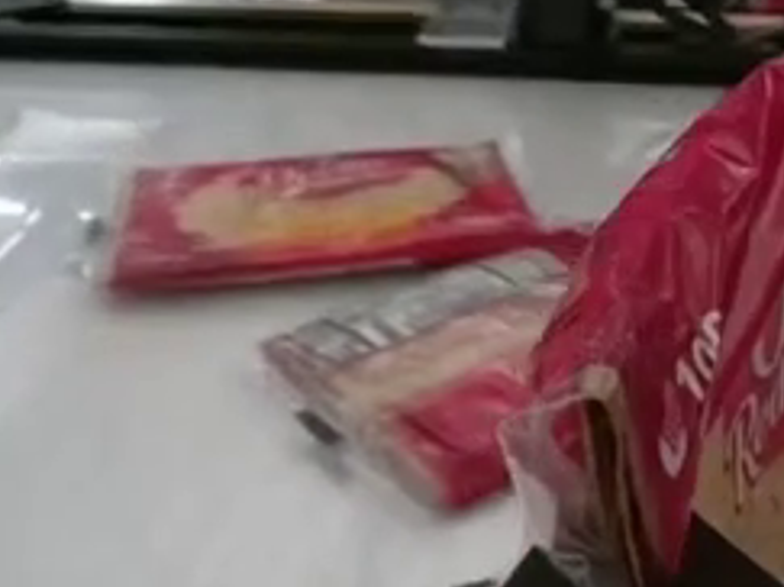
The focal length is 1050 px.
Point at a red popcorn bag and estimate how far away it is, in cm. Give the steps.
Pixel: (369, 208)
Opposite edges: (113, 233), (525, 200)
Span in the image = √((525 − 113)² + (233 − 200)²) = 413 px
Real span ≈ 15.9 cm
Depth = focal length × real span ÷ span in the image = 1050 × 15.9 ÷ 413 = 40.4 cm
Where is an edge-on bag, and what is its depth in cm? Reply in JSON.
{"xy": [698, 366], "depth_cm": 10.3}
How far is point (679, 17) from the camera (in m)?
0.619
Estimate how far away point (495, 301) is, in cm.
35.5
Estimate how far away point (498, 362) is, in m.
0.325
